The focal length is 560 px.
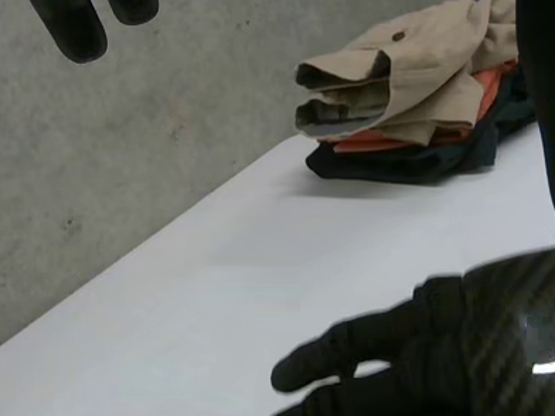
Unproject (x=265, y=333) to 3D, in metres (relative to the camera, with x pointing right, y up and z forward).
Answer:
(-0.009, -0.100, 0.452)

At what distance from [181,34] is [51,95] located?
231mm

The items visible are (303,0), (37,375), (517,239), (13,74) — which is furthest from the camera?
(303,0)

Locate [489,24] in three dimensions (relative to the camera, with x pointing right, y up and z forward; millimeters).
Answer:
(241, 209, 613)

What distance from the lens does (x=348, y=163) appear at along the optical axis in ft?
2.18

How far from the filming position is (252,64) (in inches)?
36.92

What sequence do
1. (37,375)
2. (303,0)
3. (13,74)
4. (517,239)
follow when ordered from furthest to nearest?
(303,0) → (13,74) → (37,375) → (517,239)

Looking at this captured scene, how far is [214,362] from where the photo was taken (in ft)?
1.45

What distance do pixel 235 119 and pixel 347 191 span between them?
32.1 cm

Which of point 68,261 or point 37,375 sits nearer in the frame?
point 37,375

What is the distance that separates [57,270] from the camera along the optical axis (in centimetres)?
69.2

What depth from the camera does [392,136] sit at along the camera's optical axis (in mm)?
584

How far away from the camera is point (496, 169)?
562mm

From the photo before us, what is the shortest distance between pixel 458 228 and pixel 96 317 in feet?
1.27

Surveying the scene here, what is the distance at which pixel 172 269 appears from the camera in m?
0.65

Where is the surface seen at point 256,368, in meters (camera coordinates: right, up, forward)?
(-0.015, -0.118, 0.417)

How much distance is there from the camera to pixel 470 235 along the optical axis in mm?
469

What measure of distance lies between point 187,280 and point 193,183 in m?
0.27

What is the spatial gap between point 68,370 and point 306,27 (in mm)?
757

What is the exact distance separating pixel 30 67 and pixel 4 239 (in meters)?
0.21

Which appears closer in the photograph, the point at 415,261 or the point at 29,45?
the point at 415,261

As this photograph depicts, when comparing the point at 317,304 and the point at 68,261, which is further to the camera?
the point at 68,261

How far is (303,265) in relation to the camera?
0.53 meters
